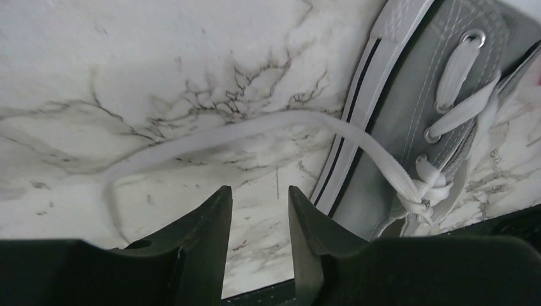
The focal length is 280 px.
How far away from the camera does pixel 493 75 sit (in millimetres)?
126

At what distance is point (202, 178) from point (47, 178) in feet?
0.26

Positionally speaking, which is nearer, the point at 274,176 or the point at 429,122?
the point at 429,122

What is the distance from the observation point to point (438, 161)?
144 mm

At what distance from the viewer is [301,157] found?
0.620ft

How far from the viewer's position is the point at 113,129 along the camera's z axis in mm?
136

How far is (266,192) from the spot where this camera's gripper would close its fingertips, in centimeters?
4.9

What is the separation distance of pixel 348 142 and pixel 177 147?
0.333 ft

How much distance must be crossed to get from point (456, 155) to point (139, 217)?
0.19 m

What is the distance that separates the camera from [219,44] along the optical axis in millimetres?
129

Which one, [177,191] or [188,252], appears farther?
[177,191]

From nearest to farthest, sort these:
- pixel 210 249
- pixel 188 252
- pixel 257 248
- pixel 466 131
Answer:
pixel 188 252 → pixel 210 249 → pixel 466 131 → pixel 257 248

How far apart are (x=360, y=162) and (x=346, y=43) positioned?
70mm

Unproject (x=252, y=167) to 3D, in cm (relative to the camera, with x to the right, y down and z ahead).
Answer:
(-1.4, 0.8, 18.0)

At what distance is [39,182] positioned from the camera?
0.458 ft

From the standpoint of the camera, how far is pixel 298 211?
10.4cm

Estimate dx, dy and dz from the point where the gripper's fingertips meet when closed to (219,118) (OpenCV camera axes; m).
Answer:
(-0.022, -0.040, 0.003)

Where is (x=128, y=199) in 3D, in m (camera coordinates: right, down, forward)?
(-0.086, 0.025, 0.163)

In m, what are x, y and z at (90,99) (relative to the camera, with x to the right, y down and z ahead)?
(-0.083, -0.026, 0.125)

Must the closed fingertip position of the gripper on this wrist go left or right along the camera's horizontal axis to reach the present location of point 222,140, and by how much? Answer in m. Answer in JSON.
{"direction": "left", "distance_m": 0.022}

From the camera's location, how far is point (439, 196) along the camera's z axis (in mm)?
149

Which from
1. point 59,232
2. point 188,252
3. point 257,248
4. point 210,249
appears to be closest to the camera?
point 188,252

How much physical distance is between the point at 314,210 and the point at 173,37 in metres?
0.10

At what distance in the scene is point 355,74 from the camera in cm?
16.0

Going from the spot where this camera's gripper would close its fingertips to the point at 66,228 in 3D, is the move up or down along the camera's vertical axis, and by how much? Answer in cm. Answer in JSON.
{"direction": "down", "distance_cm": 2.4}

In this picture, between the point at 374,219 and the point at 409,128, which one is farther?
the point at 374,219
